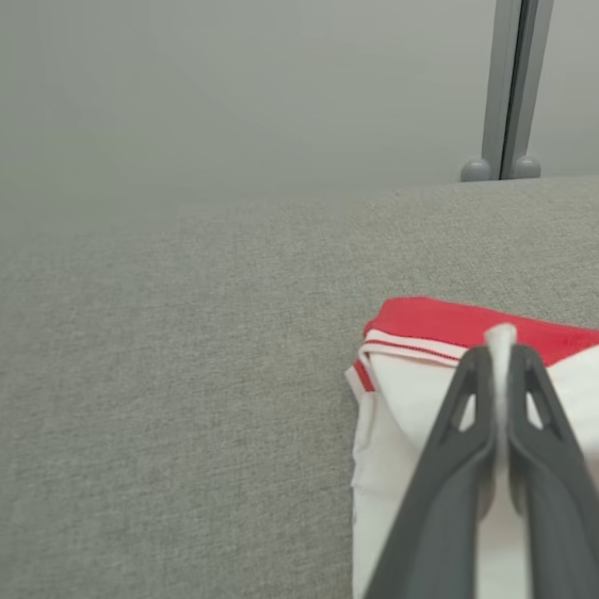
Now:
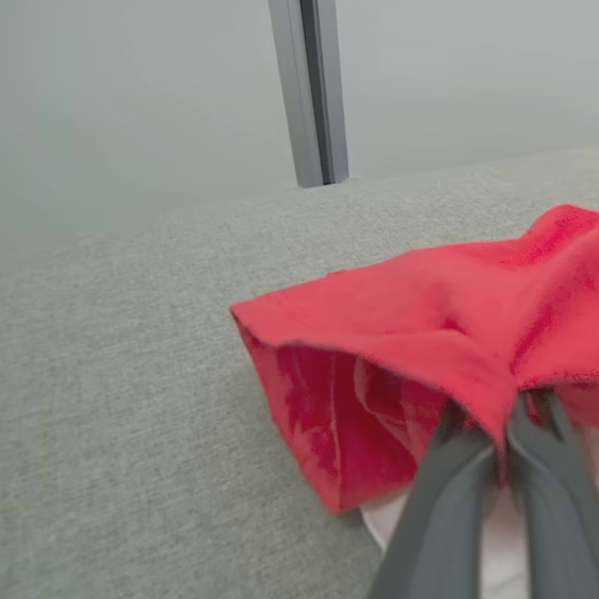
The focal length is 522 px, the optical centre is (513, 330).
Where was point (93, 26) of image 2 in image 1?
out of view
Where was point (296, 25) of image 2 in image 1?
[517, 11]
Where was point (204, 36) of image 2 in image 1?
[438, 16]
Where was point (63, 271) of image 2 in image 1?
[387, 244]
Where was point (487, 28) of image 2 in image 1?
out of view
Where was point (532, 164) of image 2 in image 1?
out of view
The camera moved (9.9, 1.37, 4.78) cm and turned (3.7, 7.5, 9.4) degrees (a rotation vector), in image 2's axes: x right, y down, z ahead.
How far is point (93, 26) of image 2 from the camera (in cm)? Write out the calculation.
Same point in image 1: out of view, so can't triangulate
Depth ≈ 43.8 cm
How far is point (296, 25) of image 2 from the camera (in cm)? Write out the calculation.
Same point in image 1: (517, 11)
Lens distortion: too large to triangulate
Depth ≈ 52.5 cm
